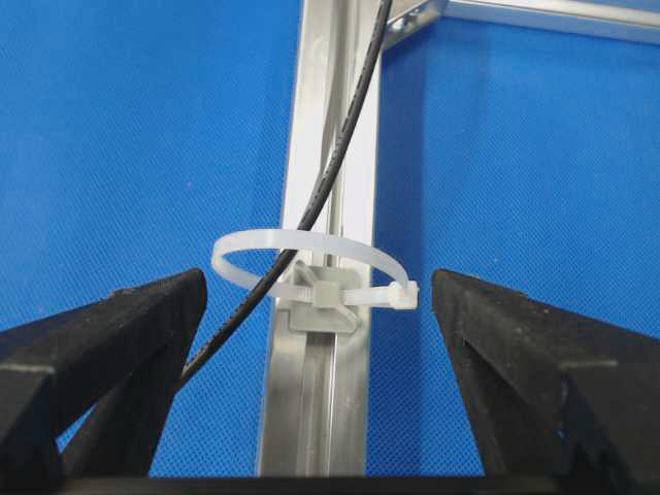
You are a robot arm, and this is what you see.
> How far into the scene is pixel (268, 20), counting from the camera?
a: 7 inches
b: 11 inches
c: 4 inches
b: 11 inches
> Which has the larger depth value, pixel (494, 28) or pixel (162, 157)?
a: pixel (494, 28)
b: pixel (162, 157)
a: pixel (494, 28)
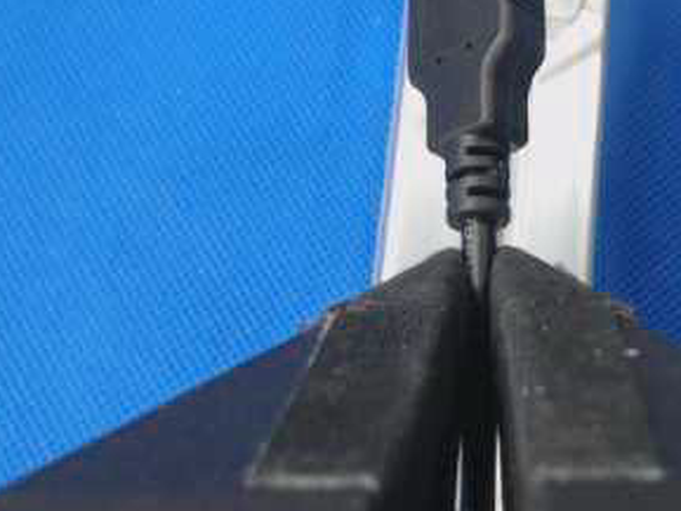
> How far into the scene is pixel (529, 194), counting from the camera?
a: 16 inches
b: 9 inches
b: 9 inches
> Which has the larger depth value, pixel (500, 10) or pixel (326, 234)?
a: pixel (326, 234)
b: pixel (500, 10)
a: pixel (326, 234)
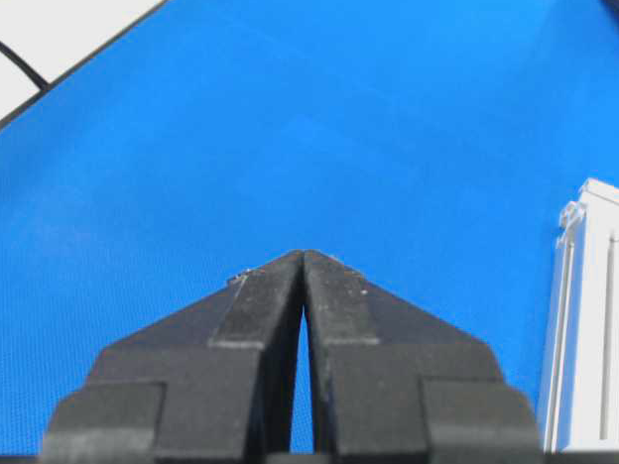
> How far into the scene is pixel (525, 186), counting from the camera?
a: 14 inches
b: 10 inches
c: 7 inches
a: 14 inches
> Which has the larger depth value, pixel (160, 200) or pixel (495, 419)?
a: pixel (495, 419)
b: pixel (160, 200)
b: pixel (160, 200)
